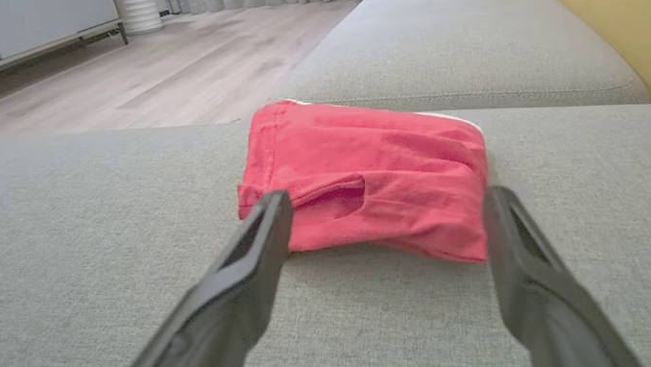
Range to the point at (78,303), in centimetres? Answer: 29.0 centimeters.
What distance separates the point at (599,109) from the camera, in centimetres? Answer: 44.5 centimeters.
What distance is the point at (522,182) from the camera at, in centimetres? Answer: 32.1 centimeters.
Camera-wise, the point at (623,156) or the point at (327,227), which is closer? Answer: The point at (327,227).
